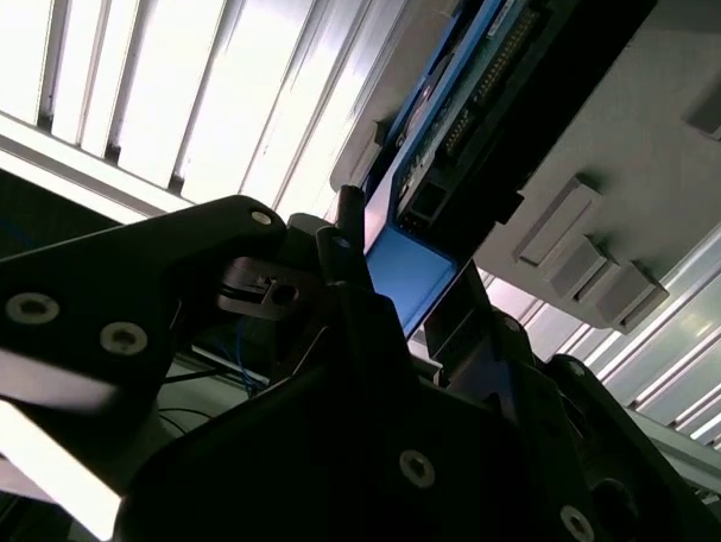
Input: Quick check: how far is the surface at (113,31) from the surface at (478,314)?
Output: Around 24.2 centimeters, point to point.
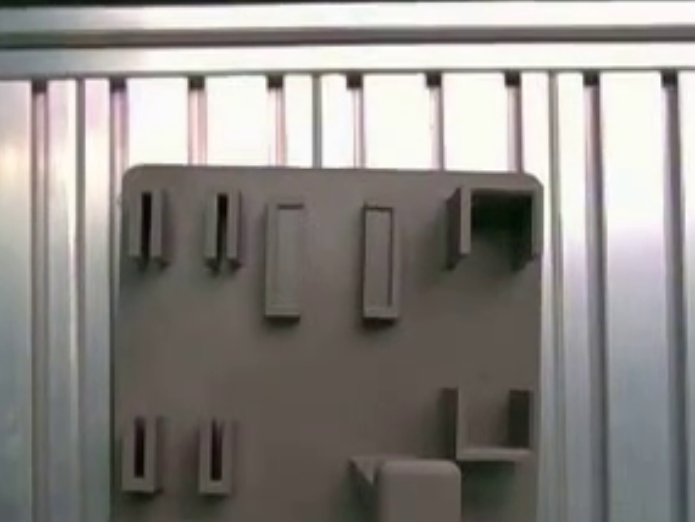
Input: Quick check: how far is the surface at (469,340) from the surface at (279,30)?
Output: Around 18.2 centimeters, point to point.
